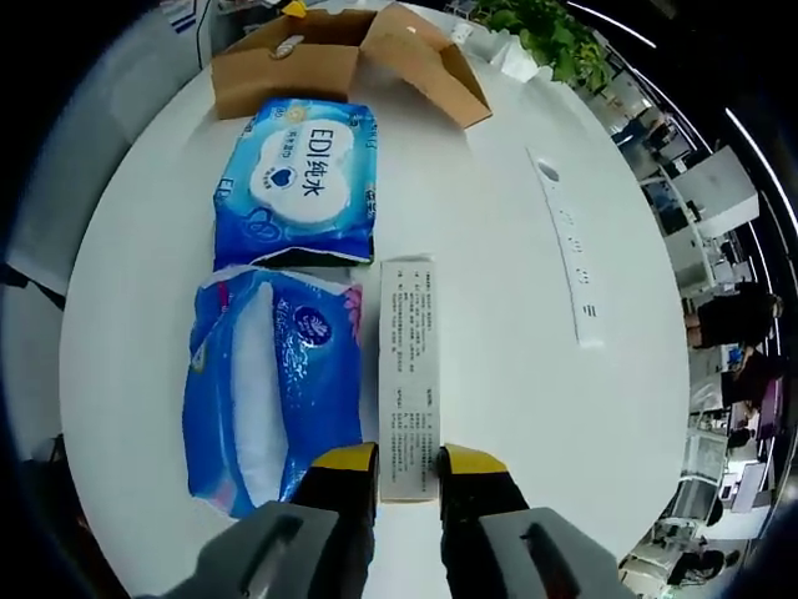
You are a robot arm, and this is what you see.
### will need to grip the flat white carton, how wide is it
around 1.0 inches

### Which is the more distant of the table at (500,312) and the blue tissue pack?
the table

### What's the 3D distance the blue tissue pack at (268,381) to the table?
around 7.2 inches

